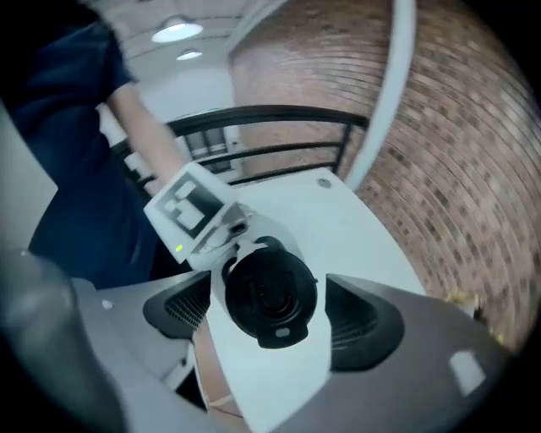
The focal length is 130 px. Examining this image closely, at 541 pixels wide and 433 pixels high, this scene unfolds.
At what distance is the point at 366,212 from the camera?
1.324 ft

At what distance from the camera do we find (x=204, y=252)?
139 millimetres

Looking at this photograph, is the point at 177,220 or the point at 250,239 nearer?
the point at 177,220

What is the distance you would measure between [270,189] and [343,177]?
3.340 ft

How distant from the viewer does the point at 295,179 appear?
0.493 metres

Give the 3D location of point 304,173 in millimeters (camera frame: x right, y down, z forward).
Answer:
(153, -165, 518)

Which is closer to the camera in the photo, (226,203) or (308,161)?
(226,203)

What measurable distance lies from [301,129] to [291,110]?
42.03 inches

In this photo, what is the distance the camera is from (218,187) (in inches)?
5.21

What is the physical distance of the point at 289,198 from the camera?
43.1cm

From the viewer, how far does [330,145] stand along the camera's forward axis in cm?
80.3

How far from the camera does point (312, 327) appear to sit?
21.4 centimetres

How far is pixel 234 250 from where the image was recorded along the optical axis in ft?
0.497

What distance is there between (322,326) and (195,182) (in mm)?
359

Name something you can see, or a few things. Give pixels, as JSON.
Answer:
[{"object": "lid", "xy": [270, 293]}]

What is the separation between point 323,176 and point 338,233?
276 mm

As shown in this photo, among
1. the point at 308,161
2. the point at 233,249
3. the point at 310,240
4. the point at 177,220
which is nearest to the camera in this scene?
the point at 177,220

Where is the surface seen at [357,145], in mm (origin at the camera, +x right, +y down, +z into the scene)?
(744, -562, 862)
